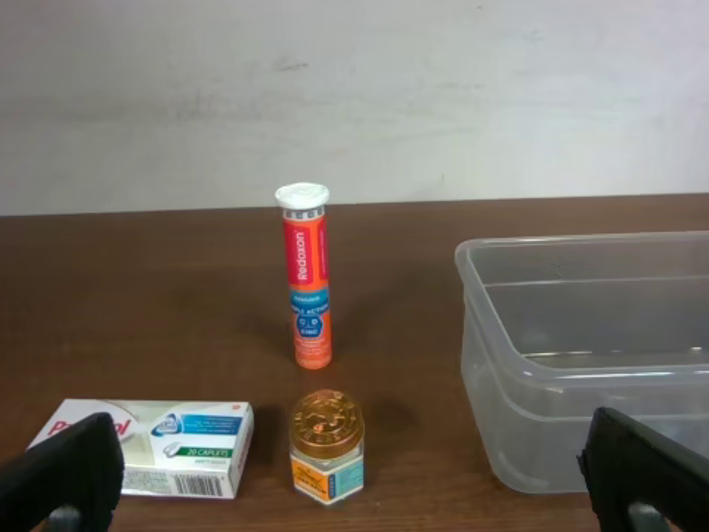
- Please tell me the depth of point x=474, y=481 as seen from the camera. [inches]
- roughly 10.7 inches
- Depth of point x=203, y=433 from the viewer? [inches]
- roughly 10.6 inches
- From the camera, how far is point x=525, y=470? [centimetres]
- roughly 25.3 centimetres
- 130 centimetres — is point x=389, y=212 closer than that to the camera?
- yes
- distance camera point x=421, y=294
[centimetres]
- roughly 44.0 centimetres
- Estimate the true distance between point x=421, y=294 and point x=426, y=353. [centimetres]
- roughly 8.2 centimetres
